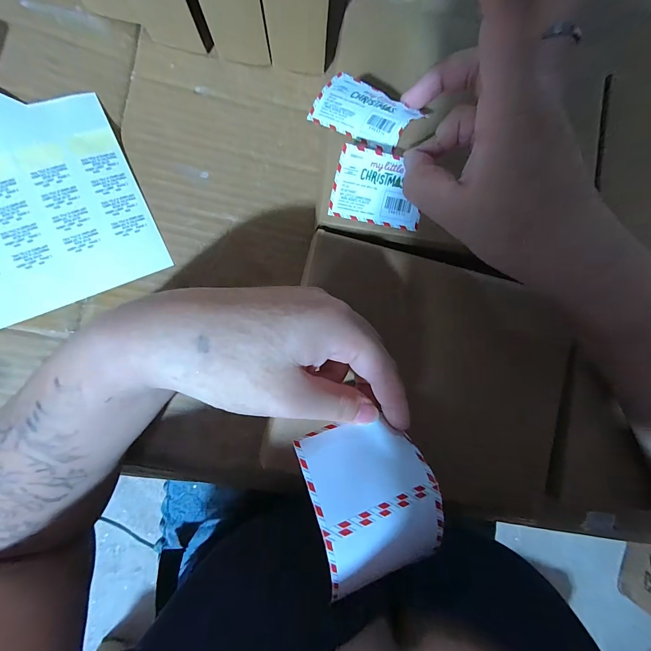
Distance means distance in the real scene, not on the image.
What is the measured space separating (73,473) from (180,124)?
247mm

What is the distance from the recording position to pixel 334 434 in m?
0.185

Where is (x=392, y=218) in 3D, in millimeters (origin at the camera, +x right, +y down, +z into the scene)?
(46, -74, 226)

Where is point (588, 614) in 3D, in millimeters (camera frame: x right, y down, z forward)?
(856, 943, 1063)

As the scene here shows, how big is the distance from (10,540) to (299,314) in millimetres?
208

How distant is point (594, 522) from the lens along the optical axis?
0.966ft

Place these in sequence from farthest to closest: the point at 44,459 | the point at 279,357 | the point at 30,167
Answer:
the point at 30,167, the point at 44,459, the point at 279,357

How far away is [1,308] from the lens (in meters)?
0.226

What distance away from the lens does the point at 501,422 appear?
0.236 m

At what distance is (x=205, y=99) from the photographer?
252 millimetres

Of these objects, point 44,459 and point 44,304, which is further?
point 44,304

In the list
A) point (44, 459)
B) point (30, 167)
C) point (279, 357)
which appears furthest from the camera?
point (30, 167)

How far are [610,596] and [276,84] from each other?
1636mm

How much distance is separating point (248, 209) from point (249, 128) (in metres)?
0.065

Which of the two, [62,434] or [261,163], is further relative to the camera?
[261,163]

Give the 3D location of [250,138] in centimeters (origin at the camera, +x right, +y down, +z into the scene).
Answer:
(-5.9, -14.8, 25.8)

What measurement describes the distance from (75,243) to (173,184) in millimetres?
82

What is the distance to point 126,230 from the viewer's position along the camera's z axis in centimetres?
24.0

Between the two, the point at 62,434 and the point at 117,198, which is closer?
the point at 62,434

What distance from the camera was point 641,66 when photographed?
1.081ft

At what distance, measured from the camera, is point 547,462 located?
237 millimetres

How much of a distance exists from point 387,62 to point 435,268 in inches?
6.02

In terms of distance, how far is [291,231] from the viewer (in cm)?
25.7
